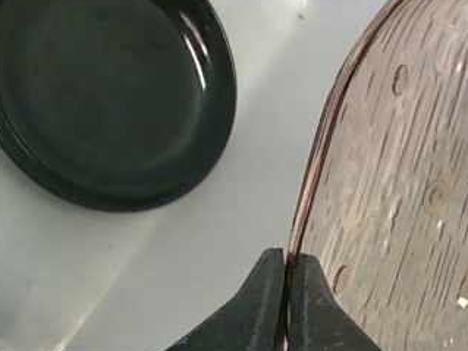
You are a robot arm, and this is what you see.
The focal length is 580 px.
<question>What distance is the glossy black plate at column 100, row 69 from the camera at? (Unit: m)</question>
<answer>About 0.326 m.</answer>
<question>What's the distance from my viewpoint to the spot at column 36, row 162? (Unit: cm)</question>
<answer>Somewhere near 29.5 cm.</answer>
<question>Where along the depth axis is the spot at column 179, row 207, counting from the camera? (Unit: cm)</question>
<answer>Maybe 35.6 cm.</answer>
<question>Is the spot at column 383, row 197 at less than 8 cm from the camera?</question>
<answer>no</answer>
